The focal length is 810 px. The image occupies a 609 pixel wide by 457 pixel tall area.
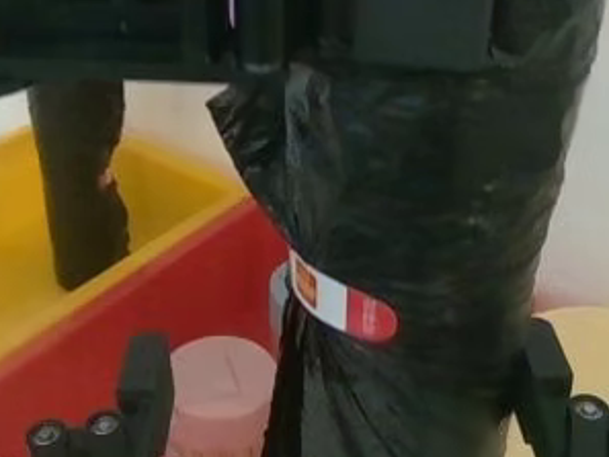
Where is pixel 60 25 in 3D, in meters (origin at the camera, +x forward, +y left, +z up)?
(0.107, 0.033, 0.027)

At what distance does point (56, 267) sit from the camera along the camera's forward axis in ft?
1.681

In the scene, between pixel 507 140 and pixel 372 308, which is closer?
pixel 507 140

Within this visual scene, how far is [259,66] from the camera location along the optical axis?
0.104 m

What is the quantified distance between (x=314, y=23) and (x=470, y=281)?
5.1 cm

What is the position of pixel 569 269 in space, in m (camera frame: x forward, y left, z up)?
(0.423, -0.137, -0.021)

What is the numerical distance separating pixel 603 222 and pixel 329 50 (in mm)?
321

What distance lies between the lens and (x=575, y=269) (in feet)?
1.381

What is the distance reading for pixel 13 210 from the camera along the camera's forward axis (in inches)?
21.88

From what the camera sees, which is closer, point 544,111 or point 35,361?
point 544,111

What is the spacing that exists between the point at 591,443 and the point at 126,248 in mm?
409

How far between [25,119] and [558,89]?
58.3 cm

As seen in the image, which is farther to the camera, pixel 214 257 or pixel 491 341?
pixel 214 257

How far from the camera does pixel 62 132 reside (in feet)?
1.473

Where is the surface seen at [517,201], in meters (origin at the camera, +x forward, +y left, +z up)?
(0.127, -0.033, 0.004)

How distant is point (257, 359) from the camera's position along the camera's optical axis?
0.354 metres

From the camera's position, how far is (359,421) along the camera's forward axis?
0.154 meters

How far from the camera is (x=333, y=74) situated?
118 millimetres

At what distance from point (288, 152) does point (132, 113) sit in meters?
0.447

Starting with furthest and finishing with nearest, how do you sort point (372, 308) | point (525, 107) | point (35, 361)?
point (35, 361)
point (372, 308)
point (525, 107)

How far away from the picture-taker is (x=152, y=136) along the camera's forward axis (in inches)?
22.15

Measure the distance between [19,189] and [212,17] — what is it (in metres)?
0.487

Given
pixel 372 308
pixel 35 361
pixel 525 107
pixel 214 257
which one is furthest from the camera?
pixel 214 257
